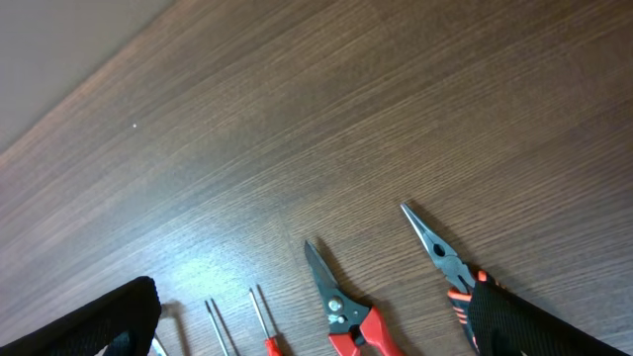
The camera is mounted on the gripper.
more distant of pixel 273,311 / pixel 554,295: pixel 273,311
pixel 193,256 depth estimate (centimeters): 34.5
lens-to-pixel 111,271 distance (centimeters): 38.5
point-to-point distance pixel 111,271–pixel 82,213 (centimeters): 9.0
